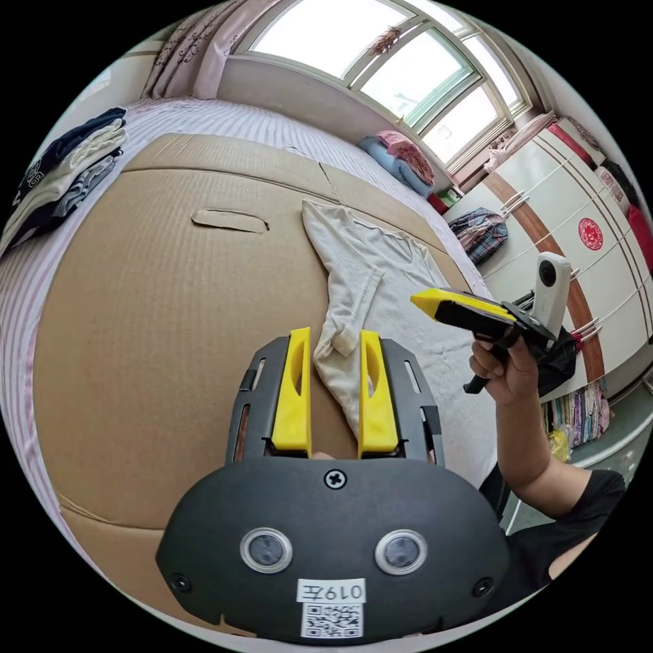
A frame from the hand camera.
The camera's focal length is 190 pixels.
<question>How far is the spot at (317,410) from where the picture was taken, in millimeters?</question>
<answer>That's 243 millimeters.</answer>
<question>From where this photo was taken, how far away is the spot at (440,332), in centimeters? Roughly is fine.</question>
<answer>Its depth is about 51 centimeters.</answer>
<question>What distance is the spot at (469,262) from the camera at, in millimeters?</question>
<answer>1516 millimeters or so.</answer>
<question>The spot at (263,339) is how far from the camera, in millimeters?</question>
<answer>The spot at (263,339) sits about 246 millimeters away.</answer>
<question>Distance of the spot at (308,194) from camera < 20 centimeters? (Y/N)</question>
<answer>N</answer>
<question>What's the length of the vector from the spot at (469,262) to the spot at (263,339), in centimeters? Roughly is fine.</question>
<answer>Roughly 206 centimeters in a straight line.</answer>
